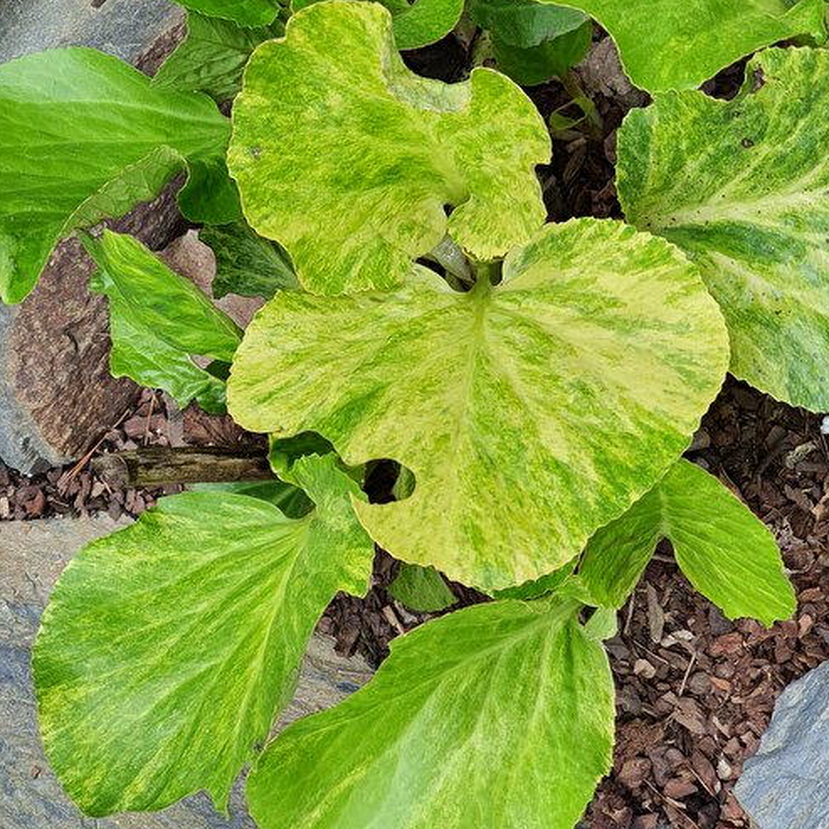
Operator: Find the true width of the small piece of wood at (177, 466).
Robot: 1.3 cm
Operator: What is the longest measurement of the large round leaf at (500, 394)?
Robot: 16.3 cm
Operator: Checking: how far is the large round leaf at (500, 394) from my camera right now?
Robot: 66.2 cm
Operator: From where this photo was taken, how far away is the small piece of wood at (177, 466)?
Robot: 74.0 cm
